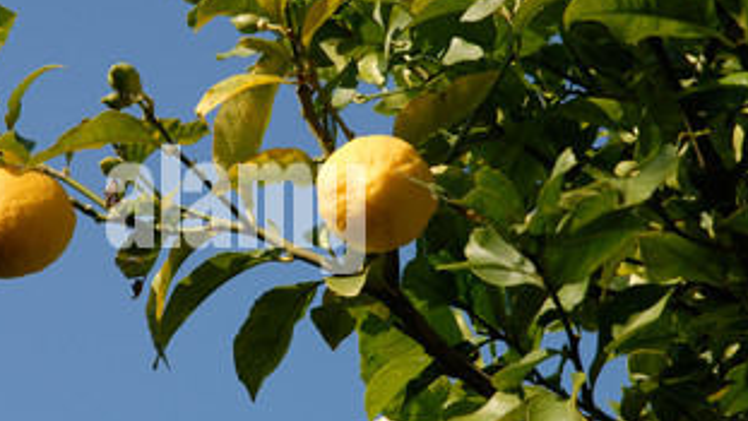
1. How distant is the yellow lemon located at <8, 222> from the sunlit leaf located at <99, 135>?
86 millimeters
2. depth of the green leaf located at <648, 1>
1042 millimeters
